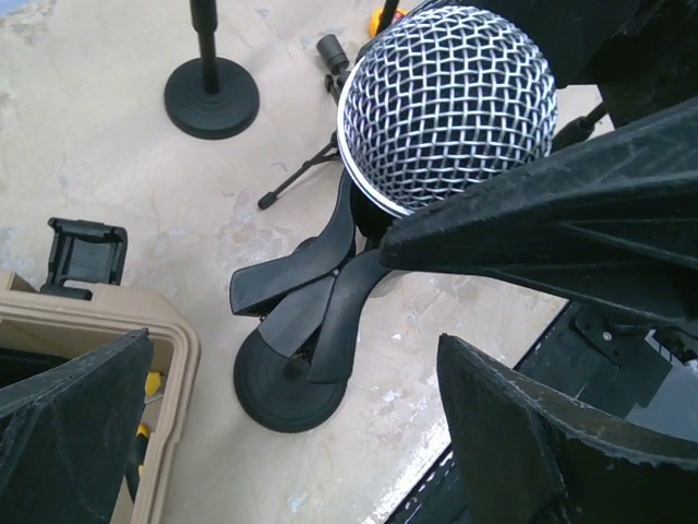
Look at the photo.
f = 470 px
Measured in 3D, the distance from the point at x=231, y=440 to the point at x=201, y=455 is thirty millimetres.
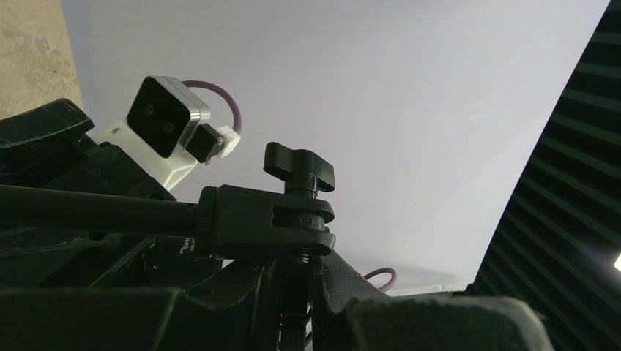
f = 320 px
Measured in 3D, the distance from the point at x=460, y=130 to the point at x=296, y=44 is three hundred ninety-seven millimetres.
